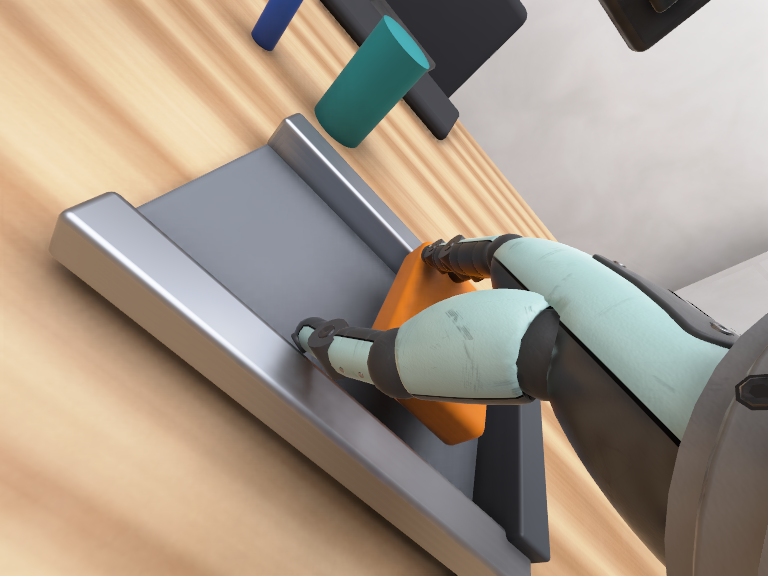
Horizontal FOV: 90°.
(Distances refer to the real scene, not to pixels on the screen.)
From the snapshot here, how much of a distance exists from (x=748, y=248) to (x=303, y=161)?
231.0cm

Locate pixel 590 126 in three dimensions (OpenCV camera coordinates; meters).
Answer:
(0.897, -0.702, 1.664)

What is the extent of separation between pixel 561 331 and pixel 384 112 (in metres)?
0.257

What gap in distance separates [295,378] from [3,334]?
8.1cm

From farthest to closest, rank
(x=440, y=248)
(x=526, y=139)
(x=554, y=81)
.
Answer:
(x=526, y=139)
(x=554, y=81)
(x=440, y=248)

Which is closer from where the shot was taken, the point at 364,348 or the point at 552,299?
the point at 552,299

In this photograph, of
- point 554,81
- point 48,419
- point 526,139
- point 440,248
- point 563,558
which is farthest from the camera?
point 526,139

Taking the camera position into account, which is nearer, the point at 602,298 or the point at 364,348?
the point at 602,298

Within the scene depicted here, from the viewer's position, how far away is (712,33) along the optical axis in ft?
4.592

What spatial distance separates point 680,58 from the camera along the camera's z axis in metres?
1.461

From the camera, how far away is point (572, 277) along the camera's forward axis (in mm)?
79

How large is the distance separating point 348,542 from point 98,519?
84mm

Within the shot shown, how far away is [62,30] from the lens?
0.557 feet

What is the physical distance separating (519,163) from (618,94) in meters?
0.453

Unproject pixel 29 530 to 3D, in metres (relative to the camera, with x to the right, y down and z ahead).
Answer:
(-0.085, 0.058, 0.092)

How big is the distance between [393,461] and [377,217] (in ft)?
0.444

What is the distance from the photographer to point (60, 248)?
0.371ft

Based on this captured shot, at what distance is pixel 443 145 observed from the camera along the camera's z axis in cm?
48.4

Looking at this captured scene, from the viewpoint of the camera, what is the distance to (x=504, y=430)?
0.209 m

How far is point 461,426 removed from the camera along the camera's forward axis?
0.154 metres

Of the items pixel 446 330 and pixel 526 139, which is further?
pixel 526 139

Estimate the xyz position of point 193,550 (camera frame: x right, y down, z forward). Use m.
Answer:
(-0.056, 0.077, 0.112)

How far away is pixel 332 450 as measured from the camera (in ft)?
0.440
